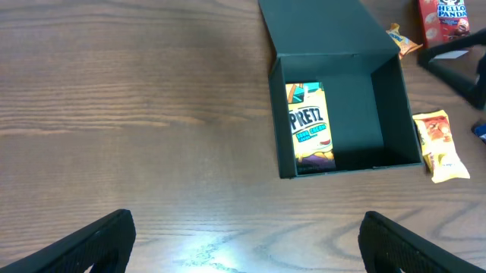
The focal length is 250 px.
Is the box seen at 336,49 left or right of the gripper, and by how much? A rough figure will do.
right by 14 cm
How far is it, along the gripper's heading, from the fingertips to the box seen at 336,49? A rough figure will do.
roughly 33 cm
